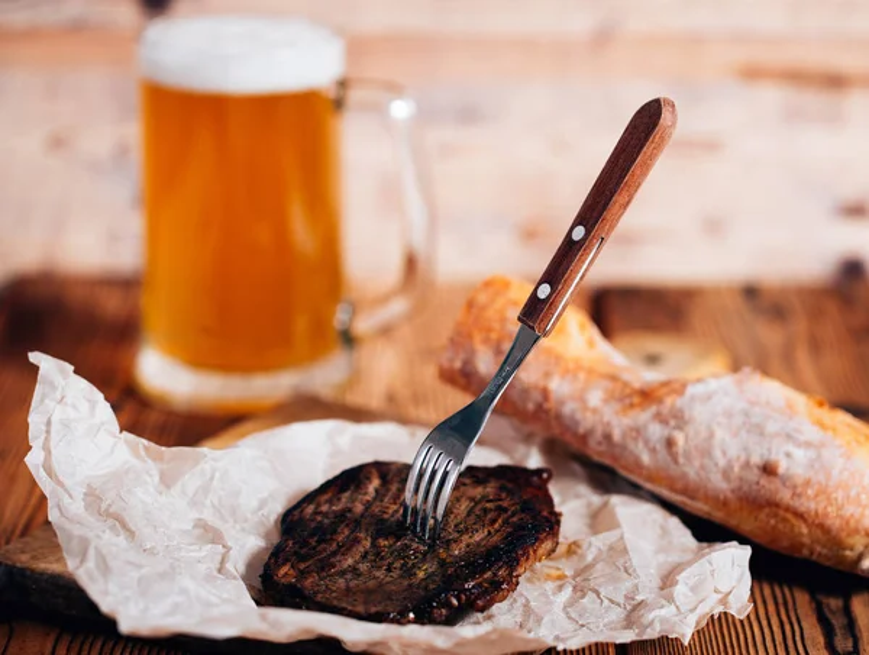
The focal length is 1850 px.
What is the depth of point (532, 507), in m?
0.705
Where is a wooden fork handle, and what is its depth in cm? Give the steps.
Location: (600, 212)
Opposite edges: (533, 328), (666, 99)
Size in the image = √((666 − 533)² + (328 − 99)²) = 265 px
True size ≈ 9.8 cm
Distance = focal length × true size / size in the image = 1850 × 9.8 / 265 = 68.4 cm
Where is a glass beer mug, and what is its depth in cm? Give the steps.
Location: (254, 210)
Opposite edges: (251, 407), (257, 19)
Size in the image = √((257 − 251)² + (407 − 19)²) = 388 px
True size ≈ 18.2 cm
Distance = focal length × true size / size in the image = 1850 × 18.2 / 388 = 86.8 cm
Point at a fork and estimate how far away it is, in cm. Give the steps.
Location: (538, 312)
Opposite edges: (407, 525), (668, 99)
Size in the image = √((668 − 407)² + (525 − 99)²) = 500 px
True size ≈ 18.6 cm
Distance = focal length × true size / size in the image = 1850 × 18.6 / 500 = 68.8 cm
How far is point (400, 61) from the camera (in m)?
1.104
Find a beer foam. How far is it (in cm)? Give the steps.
Location: (241, 54)
Opposite edges: (139, 52), (343, 57)
Size in the image = √((343 − 139)² + (57 − 52)²) = 204 px
True size ≈ 9.3 cm
Distance = focal length × true size / size in the image = 1850 × 9.3 / 204 = 84.3 cm
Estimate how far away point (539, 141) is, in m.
1.124
